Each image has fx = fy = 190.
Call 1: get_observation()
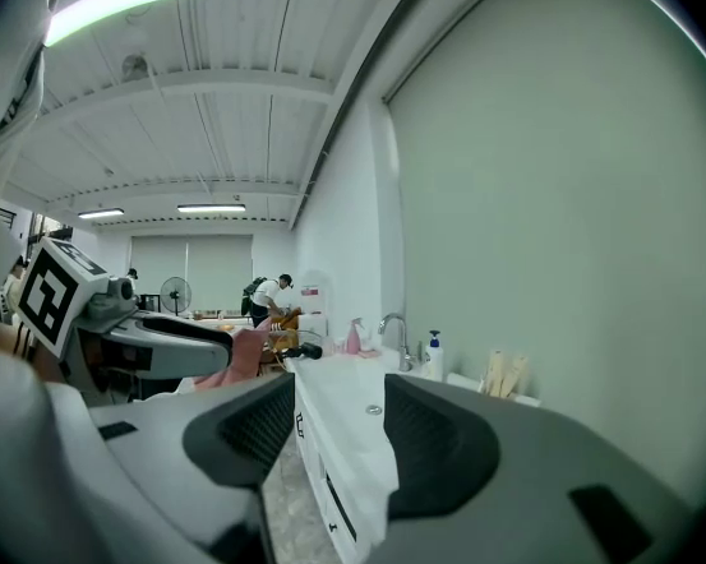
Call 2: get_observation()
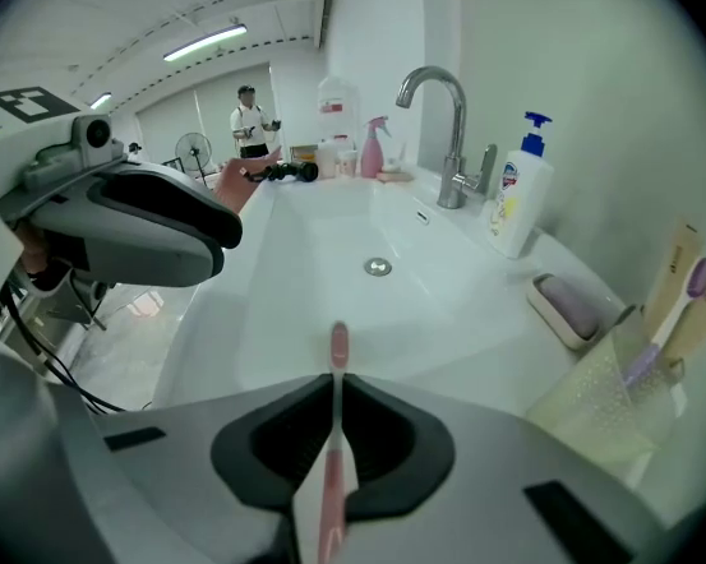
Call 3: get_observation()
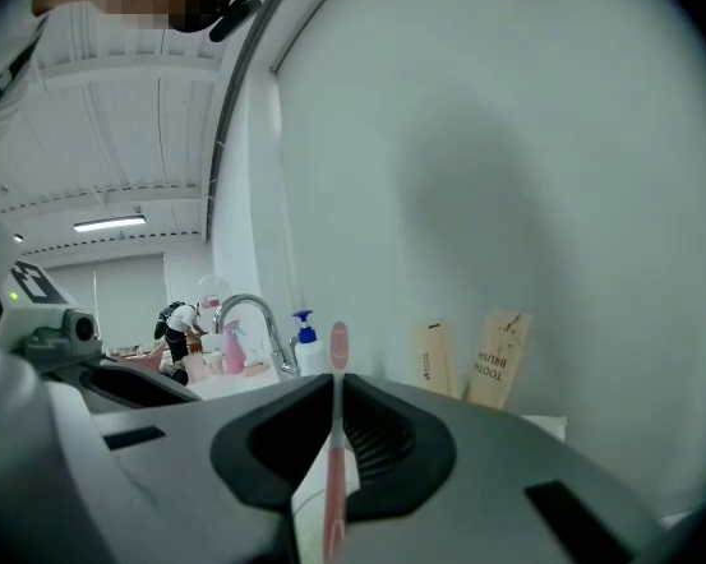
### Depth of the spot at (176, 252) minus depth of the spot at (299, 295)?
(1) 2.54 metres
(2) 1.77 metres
1

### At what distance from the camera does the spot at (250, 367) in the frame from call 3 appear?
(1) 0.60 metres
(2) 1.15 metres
1

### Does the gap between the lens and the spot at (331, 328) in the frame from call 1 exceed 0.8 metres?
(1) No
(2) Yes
2

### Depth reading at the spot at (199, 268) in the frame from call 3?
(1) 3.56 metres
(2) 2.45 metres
1

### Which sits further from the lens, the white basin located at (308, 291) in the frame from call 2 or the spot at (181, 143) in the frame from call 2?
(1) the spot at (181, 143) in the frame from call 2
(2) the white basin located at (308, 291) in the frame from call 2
1

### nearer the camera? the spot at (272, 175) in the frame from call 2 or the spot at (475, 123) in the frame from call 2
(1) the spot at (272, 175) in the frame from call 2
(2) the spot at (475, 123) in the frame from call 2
2

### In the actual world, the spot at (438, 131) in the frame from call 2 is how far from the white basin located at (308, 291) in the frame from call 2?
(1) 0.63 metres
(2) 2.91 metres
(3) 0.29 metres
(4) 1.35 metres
1

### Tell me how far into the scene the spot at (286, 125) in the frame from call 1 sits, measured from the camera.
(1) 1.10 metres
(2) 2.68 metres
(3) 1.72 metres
3

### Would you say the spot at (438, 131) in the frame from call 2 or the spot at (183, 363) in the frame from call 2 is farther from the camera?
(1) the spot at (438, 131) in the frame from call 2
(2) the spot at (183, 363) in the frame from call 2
1

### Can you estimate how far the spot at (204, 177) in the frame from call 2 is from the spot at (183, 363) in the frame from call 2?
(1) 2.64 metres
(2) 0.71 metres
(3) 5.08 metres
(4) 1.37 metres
3

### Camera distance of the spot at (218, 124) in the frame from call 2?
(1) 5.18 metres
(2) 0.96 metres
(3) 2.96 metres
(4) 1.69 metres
3

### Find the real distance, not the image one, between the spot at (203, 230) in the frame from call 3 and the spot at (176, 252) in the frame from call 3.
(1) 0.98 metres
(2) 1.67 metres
1

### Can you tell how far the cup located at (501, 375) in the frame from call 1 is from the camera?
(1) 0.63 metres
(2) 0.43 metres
2

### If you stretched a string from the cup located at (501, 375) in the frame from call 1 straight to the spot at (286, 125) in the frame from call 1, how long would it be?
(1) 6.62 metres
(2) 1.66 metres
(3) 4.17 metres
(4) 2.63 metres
4

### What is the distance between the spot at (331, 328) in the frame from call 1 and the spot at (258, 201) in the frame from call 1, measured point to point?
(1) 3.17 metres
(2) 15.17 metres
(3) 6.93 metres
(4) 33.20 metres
1

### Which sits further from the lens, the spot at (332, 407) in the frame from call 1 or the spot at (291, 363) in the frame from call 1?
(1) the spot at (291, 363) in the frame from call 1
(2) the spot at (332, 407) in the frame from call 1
1

